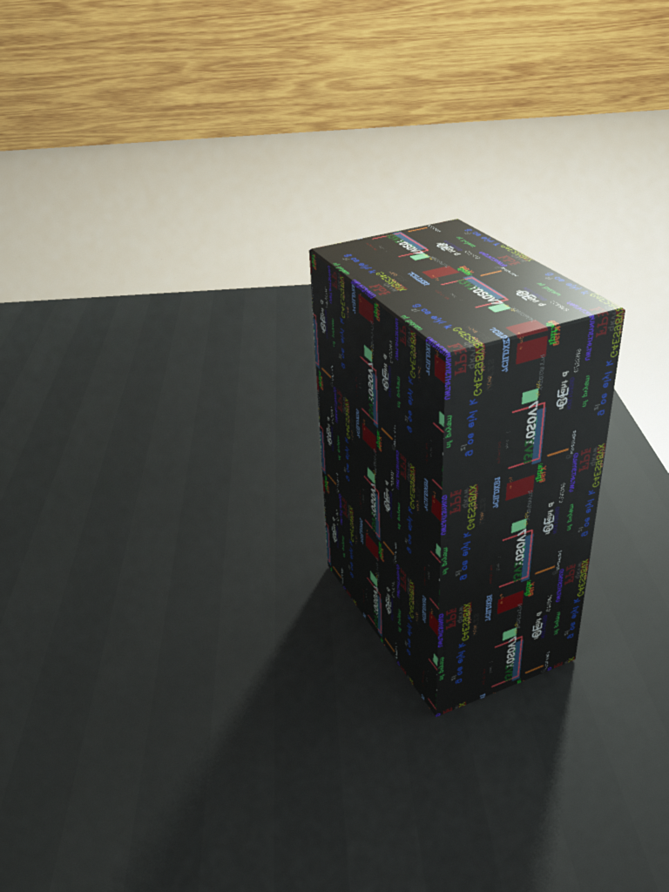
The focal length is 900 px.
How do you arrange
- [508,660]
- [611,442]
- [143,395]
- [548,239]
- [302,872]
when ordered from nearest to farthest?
[302,872], [508,660], [611,442], [143,395], [548,239]

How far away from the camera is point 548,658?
369mm

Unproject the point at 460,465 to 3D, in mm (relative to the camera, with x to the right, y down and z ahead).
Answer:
(41, 6, 294)

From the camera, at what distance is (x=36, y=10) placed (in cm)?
327.9

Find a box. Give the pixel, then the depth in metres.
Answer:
[461,449], 0.291 metres

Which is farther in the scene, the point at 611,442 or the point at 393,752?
the point at 611,442

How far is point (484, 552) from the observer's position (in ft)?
1.050

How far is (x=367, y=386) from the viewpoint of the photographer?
0.331m

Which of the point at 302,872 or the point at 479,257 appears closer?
the point at 302,872

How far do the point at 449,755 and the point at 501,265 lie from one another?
183 millimetres

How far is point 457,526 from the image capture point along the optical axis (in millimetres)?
308

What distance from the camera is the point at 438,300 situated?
302mm

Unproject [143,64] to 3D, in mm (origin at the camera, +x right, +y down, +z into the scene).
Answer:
(-720, -1436, 3403)

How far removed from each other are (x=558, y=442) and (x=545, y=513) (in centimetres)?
2.9

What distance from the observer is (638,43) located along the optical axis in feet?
11.472

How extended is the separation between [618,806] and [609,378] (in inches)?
5.96

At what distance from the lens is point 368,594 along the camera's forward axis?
0.392 m

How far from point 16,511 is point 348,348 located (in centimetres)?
23.9
